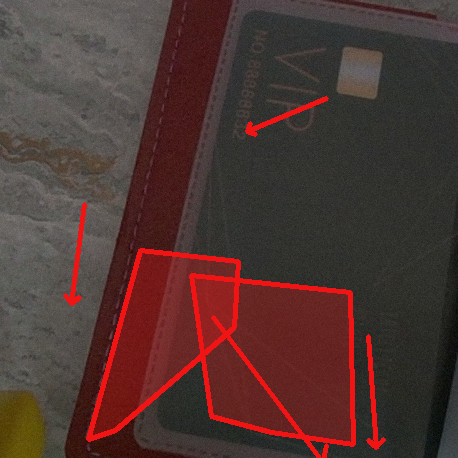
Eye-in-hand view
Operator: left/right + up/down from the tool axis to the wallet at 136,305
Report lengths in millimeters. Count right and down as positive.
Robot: [-33, -13]
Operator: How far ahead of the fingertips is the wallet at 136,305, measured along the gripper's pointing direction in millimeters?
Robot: 17
